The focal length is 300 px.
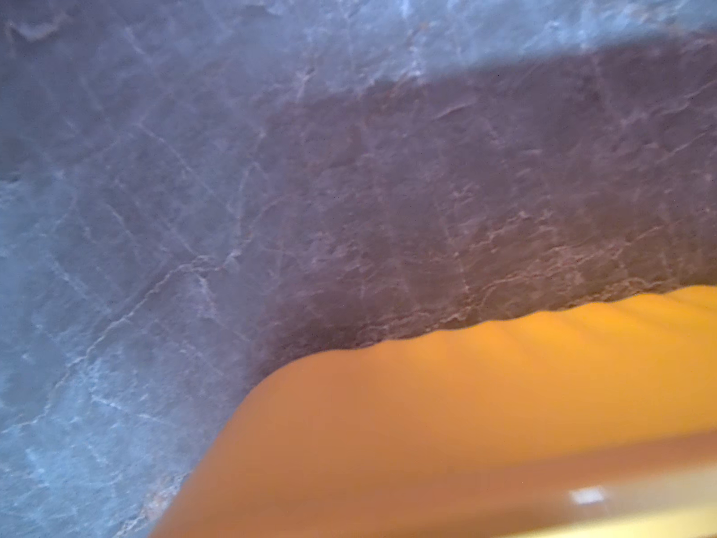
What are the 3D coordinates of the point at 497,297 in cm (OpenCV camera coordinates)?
(4.5, 0.9, 9.6)

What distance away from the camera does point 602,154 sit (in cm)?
8.5

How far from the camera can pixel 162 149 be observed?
0.282 ft

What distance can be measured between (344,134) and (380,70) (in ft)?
0.059

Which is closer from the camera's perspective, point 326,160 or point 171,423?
point 326,160

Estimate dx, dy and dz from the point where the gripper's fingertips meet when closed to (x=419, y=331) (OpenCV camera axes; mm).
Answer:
(16, -31, 3)

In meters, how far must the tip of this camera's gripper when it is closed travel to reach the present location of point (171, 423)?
0.070

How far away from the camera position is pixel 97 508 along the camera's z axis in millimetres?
116

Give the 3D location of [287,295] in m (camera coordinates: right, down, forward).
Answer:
(-0.022, 0.008, 0.096)

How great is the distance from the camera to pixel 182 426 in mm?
108

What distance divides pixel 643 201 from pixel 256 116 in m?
0.117

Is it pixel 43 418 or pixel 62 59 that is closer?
pixel 62 59

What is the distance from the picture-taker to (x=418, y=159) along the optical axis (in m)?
0.086

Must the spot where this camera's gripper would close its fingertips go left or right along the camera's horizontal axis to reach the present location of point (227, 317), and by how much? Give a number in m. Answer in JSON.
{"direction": "left", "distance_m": 0.046}

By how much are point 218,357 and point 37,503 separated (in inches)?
3.54

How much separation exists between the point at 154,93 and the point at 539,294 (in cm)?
12.5

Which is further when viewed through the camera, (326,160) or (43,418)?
(43,418)

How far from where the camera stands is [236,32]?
7.9 cm

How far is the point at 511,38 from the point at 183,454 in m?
0.161

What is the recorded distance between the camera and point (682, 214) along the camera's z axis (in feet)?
0.293

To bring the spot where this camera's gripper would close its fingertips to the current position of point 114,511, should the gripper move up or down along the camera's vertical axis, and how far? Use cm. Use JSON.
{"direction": "down", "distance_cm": 3.5}

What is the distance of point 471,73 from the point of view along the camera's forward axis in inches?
3.17

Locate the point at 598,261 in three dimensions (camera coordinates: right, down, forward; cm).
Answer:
(7.7, -0.2, 9.3)

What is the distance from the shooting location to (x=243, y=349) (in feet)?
0.330

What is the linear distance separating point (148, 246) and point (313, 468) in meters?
0.075
